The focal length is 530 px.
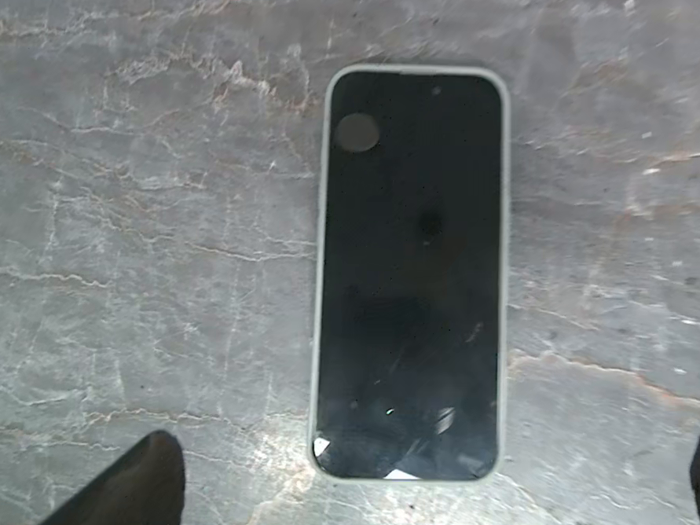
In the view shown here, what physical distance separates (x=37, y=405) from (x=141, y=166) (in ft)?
0.308

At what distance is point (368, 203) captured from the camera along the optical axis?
0.213 metres

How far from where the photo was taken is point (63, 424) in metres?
0.240

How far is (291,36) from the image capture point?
221 millimetres

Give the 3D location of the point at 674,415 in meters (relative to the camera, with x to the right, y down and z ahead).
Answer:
(0.131, 0.057, 0.205)

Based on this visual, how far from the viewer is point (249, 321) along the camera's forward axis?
0.749ft

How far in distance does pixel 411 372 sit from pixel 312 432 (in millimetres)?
45

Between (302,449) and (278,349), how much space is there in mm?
37

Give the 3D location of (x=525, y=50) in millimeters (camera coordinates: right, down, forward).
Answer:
(75, -84, 206)

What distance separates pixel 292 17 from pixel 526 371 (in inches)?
6.65

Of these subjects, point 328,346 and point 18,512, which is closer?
point 328,346

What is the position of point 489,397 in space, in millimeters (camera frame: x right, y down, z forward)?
(55, 47, 207)

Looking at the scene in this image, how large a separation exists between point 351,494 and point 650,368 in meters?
0.127

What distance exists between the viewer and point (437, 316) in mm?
208

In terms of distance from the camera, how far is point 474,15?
20.9 centimetres

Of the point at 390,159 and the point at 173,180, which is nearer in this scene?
the point at 390,159

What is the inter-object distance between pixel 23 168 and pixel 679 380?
278 mm

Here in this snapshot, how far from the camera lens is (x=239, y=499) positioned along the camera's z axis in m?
0.231

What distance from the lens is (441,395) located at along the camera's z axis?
0.209 metres

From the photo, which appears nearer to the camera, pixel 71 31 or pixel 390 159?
pixel 390 159

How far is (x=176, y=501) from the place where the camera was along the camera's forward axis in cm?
11.0
